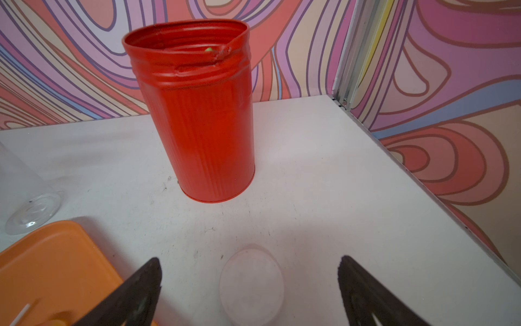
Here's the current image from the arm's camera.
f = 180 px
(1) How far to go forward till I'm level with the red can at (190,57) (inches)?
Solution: 2.9 inches
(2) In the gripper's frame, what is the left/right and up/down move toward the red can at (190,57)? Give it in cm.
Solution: 4.2 centimetres left; 9.2 centimetres up
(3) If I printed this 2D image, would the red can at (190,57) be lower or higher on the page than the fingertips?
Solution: higher
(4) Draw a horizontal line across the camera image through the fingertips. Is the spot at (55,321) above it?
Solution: no
